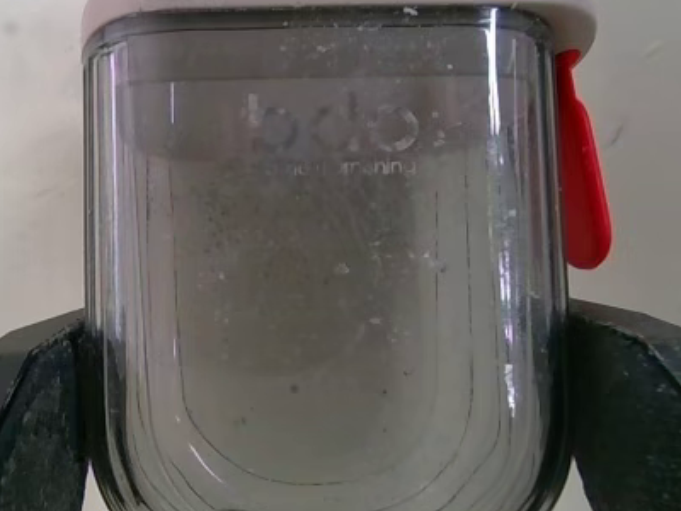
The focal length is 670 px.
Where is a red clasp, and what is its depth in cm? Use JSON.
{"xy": [581, 162], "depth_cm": 9.5}
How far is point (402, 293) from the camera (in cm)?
8.7
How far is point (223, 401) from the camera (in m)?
0.087
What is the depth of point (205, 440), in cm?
8.6
